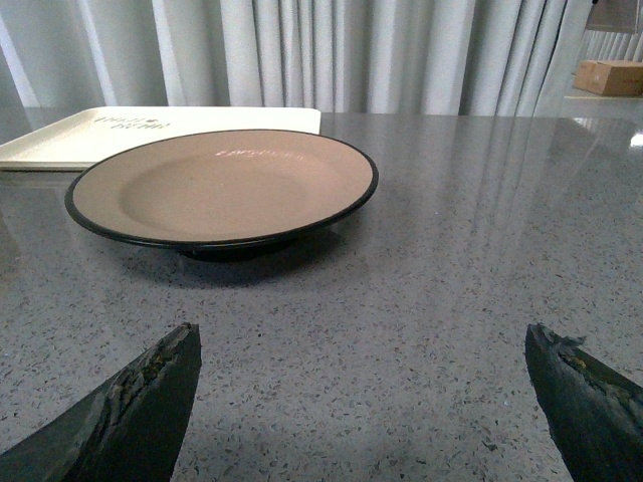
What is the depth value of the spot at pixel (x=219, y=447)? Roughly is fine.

16cm

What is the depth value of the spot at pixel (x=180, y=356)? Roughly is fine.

9cm

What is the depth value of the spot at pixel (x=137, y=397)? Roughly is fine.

7cm

